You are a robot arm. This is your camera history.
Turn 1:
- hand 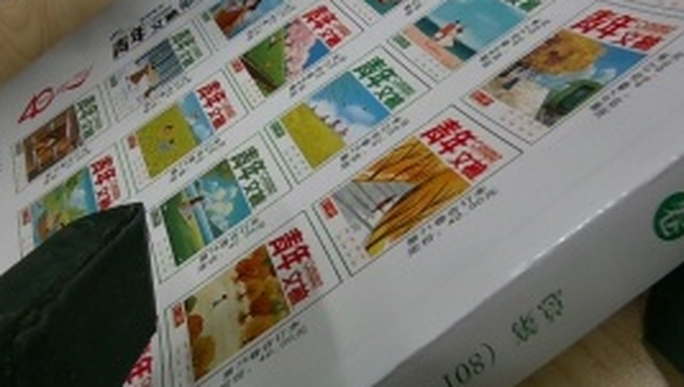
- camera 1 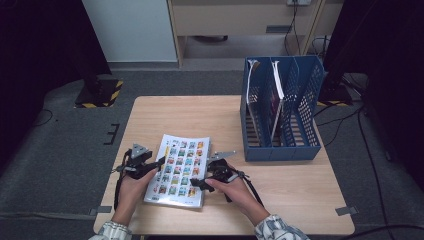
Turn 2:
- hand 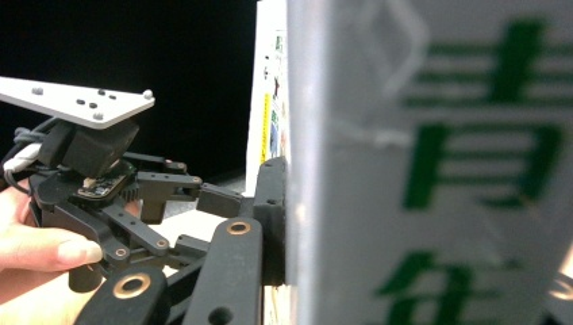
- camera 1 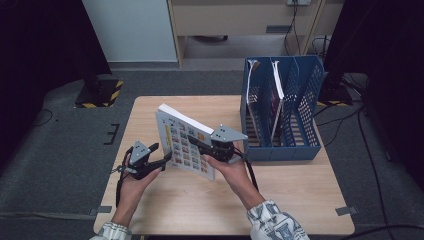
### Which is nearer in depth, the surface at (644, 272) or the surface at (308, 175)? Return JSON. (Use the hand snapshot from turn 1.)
{"answer": "surface at (644, 272)"}

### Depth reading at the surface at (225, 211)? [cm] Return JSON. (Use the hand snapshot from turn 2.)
{"answer_cm": 25.2}

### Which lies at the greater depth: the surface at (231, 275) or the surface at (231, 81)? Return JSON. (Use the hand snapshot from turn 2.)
{"answer": "surface at (231, 81)"}

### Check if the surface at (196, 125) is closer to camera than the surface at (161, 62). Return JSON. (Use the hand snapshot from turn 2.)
{"answer": false}

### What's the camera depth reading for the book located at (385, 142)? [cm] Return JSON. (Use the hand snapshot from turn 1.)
{"answer_cm": 10.2}

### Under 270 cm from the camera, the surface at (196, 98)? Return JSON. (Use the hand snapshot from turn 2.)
{"answer": true}

